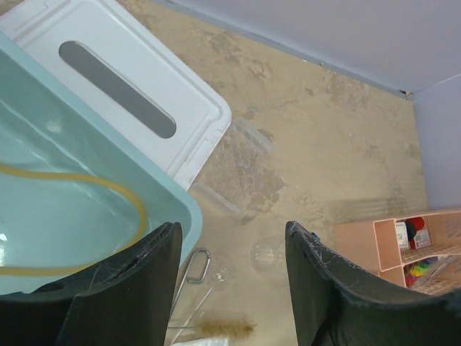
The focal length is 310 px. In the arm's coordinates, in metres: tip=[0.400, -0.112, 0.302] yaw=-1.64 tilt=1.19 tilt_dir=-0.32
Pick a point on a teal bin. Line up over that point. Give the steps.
Teal bin: pixel (18, 221)
Going straight down, the gripper lands at: (116, 251)
Gap right in the picture ≈ -0.103 m
Gap up in the picture ≈ 0.027 m
Picture right, in the arm's axes = (cos(yaw), sin(yaw)) = (cos(-1.64), sin(-1.64)) = (-0.069, -0.998)
Picture up, in the arm's axes = (-sin(yaw), cos(yaw)) = (0.998, -0.069)
Move = gap right × picture right + gap up × picture up = -0.103 × (-0.069, -0.998) + 0.027 × (0.998, -0.069) = (0.034, 0.101) m
Target = tip + move = (0.400, -0.112) + (0.034, 0.101) = (0.434, -0.011) m
Length of the move = √(0.034² + 0.101²) = 0.107 m
Lined up before moving (within 0.02 m)? 0.107 ≥ 0.02, so no
